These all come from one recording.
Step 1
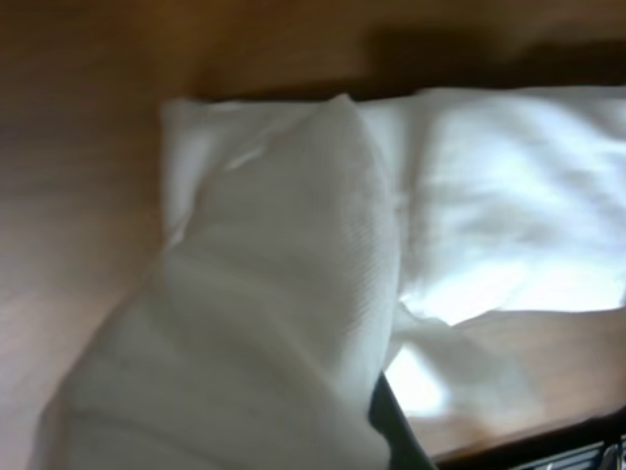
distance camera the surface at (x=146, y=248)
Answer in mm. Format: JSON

{"estimate_mm": 219}

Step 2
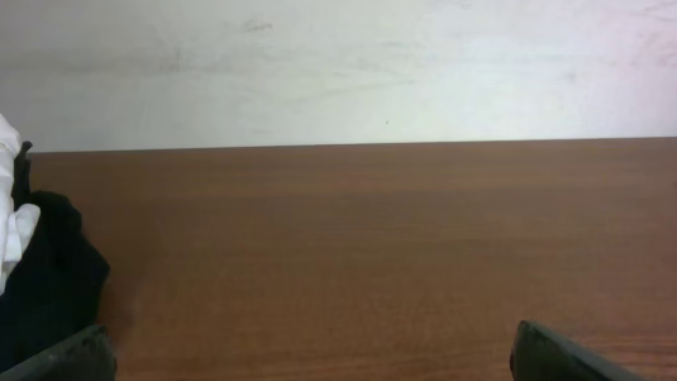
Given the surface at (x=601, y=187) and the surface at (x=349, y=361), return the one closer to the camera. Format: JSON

{"estimate": "surface at (x=349, y=361)"}

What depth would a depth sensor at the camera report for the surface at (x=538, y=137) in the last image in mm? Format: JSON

{"estimate_mm": 666}

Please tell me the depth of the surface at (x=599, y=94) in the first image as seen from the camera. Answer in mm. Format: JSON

{"estimate_mm": 217}

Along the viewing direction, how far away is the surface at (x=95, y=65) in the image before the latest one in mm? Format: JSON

{"estimate_mm": 173}

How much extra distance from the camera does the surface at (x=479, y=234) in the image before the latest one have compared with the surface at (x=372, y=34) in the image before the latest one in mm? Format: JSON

{"estimate_mm": 55}

